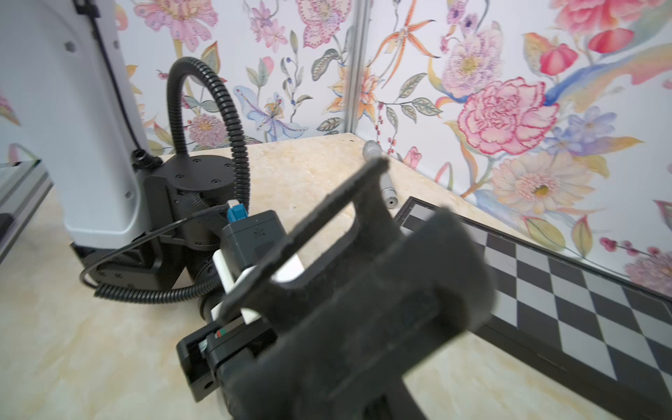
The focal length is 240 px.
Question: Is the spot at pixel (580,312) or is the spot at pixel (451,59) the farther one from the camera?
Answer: The spot at pixel (451,59)

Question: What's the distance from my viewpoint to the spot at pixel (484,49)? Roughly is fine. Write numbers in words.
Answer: Forty-three centimetres

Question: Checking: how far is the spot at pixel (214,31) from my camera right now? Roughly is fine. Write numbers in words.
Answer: Fifty-three centimetres

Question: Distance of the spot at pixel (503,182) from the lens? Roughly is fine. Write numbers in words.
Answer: Forty-five centimetres

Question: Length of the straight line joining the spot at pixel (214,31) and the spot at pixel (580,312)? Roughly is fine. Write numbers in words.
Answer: Seventy-six centimetres

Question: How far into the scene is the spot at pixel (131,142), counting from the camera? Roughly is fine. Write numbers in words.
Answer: Eighteen centimetres

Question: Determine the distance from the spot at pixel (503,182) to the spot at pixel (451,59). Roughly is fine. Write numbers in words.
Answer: Twenty-five centimetres

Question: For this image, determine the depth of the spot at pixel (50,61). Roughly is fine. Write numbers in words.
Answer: Thirteen centimetres

